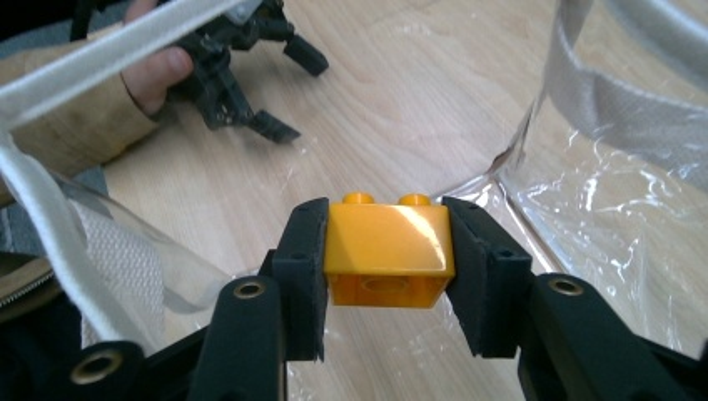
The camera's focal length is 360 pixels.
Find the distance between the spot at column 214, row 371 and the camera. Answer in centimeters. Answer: 5
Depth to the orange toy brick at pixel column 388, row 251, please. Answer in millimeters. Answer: 90
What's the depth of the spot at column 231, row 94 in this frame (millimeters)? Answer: 270
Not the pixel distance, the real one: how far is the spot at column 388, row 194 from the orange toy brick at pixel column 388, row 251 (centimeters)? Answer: 21
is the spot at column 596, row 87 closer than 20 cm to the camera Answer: Yes.
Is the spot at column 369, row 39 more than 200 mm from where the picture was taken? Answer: Yes.
